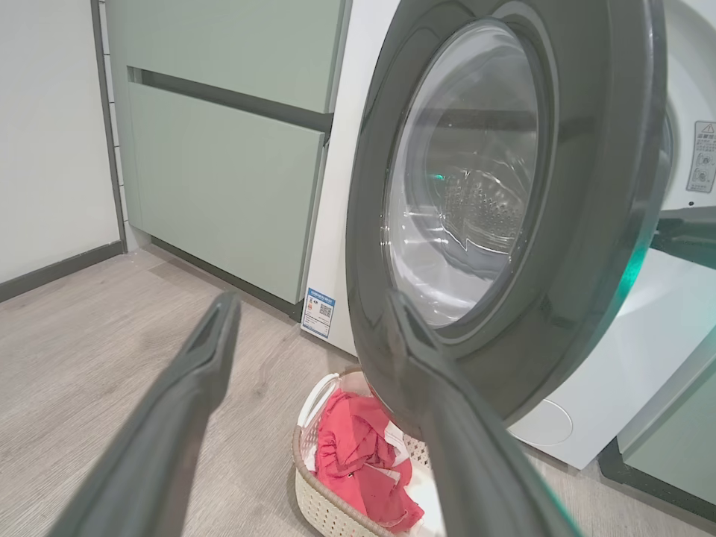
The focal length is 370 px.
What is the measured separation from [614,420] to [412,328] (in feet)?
2.289

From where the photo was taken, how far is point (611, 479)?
2.369ft

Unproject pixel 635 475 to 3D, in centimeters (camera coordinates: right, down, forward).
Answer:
(48.0, 35.9, 66.7)

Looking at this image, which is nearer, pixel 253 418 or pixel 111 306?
pixel 253 418

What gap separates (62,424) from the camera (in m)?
0.580

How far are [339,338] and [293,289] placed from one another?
0.489 ft

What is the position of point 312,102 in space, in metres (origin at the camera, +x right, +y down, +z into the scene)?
(-0.075, -0.277, 0.601)

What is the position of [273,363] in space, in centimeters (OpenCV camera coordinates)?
(-18.4, 20.6, 79.2)

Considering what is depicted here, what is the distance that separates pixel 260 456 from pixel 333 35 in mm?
684

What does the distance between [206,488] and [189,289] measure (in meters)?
0.541

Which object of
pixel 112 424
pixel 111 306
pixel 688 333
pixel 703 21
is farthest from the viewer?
pixel 111 306

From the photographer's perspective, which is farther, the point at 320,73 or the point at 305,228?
the point at 305,228

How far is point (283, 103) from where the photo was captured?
0.627 metres

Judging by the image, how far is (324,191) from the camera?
2.182 ft

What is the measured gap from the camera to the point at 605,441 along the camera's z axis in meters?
0.643

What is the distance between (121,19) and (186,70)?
0.670ft

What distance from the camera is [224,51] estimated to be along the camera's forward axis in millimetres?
628

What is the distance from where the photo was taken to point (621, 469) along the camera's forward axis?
0.673 m

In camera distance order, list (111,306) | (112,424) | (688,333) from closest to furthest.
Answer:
(688,333) → (112,424) → (111,306)

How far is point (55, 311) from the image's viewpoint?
0.790 meters

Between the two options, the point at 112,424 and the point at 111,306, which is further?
the point at 111,306

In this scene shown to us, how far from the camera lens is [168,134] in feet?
2.550

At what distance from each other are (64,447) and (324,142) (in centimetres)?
66.4
